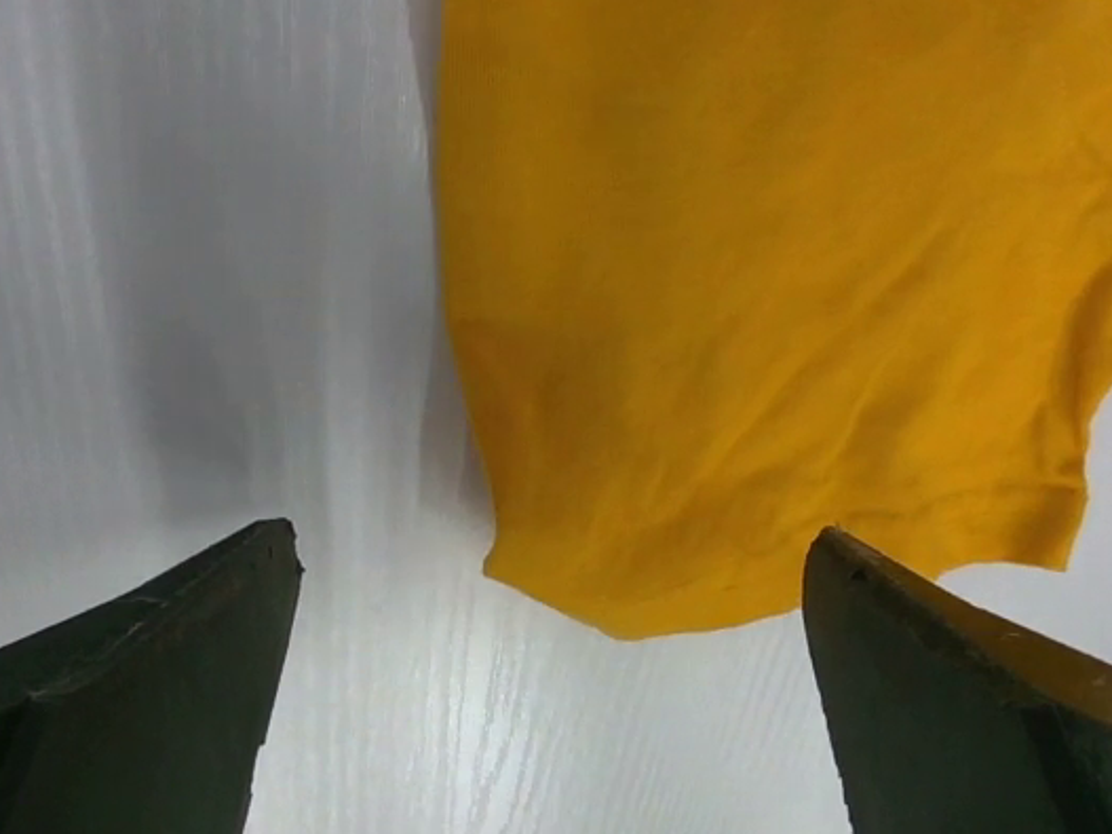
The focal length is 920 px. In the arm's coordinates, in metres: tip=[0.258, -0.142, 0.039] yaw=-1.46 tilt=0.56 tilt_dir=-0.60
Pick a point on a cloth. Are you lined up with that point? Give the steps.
Cloth: pixel (857, 167)
Spot straight below the gripper: (487, 478)
Error right in the image ≈ 0.073 m
Error up in the image ≈ 0.052 m
Image right, in the arm's axes = (cos(yaw), sin(yaw)) = (cos(-1.46), sin(-1.46)) = (0.111, -0.994)
Image up, in the arm's axes = (-sin(yaw), cos(yaw)) = (0.994, 0.111)
Move = error right × image right + error up × image up = 0.073 × (0.111, -0.994) + 0.052 × (0.994, 0.111) = (0.060, -0.067) m
Goal = tip + move = (0.258, -0.142) + (0.060, -0.067) = (0.318, -0.209) m
Length of the move = √(0.060² + (-0.067)²) = 0.090 m
Lined up (within 0.02 m)? 0.090 ≥ 0.02, so no
